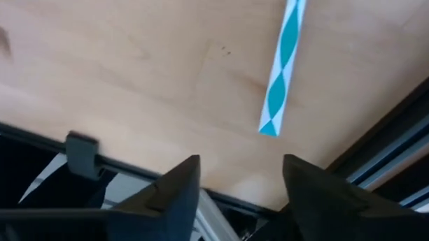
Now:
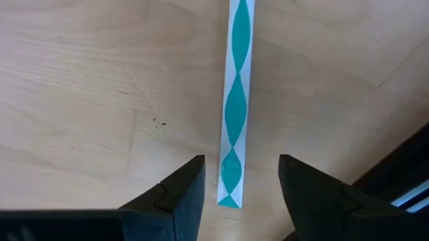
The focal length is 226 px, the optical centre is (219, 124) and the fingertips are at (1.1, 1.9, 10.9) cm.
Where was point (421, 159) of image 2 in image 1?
[424, 98]
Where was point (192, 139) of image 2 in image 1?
[247, 70]
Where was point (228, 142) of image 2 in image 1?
[279, 67]
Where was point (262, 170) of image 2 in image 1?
[300, 105]
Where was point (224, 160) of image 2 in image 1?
[272, 85]
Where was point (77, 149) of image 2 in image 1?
[156, 73]
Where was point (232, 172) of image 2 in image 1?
[277, 95]
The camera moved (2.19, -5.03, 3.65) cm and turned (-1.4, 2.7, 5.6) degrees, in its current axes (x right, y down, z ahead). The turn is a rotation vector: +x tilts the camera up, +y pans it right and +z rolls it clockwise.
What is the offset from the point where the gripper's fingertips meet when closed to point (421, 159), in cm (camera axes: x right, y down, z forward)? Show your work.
In image 1: (424, 98)
Lens distortion: small
With the camera's turn undone = (424, 98) rotated by (1.4, -2.7, -5.6) degrees = (403, 75)
Parallax in y = 75 - 159 = -84 px
Pixels from centre = 75 - 124 = -49 px
Depth = (focal length × move down - pixels from centre × move ahead) / parallax = (226 × (-5.03) - (-49) × 3.65) / (-84) = (-1136.78 - (-178.85)) / (-84) = -957.93 / (-84) = 11.4 cm
Right of the camera ≈ 10.4 cm
Down from the camera ≈ 1.8 cm
From the fingertips = (right, down, depth) - fingertips = (10.4, 1.8, 11.4) - (1.1, 1.9, 10.9) = (9.3, -0.1, 0.5) cm
Is that point where the fingertips would close? no
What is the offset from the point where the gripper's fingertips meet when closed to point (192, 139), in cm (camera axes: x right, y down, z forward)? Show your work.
In image 1: (247, 70)
Lens distortion: small
With the camera's turn undone = (247, 70) rotated by (1.4, -2.7, -5.6) degrees = (231, 62)
Parallax in y = 62 - 139 = -77 px
Pixels from centre = 62 - 124 = -62 px
Depth = (focal length × move down - pixels from centre × move ahead) / parallax = (226 × (-5.03) - (-62) × 3.65) / (-77) = (-1136.78 - (-226.3)) / (-77) = -910.48 / (-77) = 11.8 cm
Right of the camera = (x - centre x) × depth / focal length = (192 - 219) × 11.8 / 226 = -1.4 cm
Down from the camera = (y - centre y) × depth / focal length = (139 - 124) × 11.8 / 226 = 0.8 cm
From the fingertips = (right, down, depth) - fingertips = (-1.4, 0.8, 11.8) - (1.1, 1.9, 10.9) = (-2.5, -1.1, 0.9) cm
Is that point where the fingertips would close? maybe
